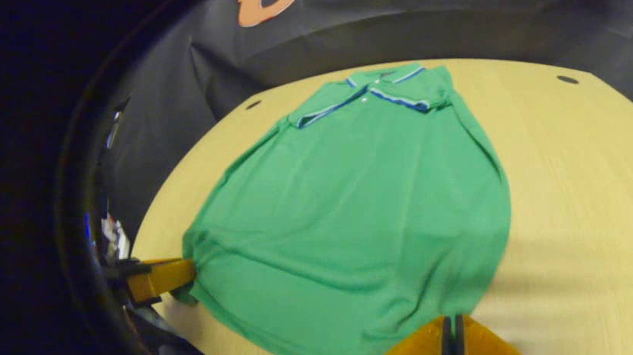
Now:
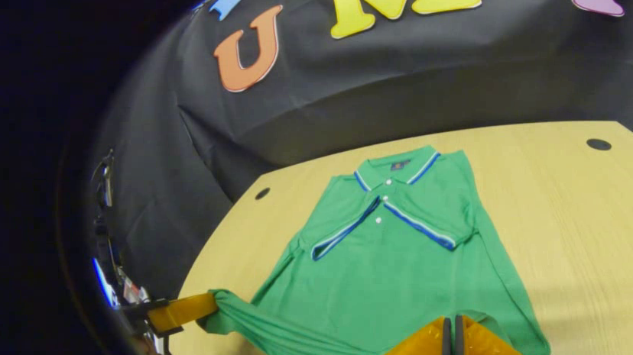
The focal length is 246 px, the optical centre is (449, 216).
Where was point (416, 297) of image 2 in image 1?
[387, 140]
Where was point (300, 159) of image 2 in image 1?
[294, 79]
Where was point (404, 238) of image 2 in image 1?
[384, 110]
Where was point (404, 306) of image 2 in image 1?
[375, 146]
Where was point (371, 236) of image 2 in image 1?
[353, 110]
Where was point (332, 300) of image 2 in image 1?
[309, 150]
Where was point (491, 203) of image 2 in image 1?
[463, 95]
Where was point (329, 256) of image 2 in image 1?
[313, 126]
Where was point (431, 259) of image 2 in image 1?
[405, 120]
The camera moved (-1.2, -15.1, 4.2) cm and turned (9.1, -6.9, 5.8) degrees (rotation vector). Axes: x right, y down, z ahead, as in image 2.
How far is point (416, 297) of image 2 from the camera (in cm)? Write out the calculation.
In image 1: (387, 140)
Lens distortion: too large to triangulate
Depth ≈ 25.1 cm
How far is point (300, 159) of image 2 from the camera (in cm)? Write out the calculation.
In image 1: (294, 79)
Lens distortion: too large to triangulate
Depth ≈ 62.4 cm
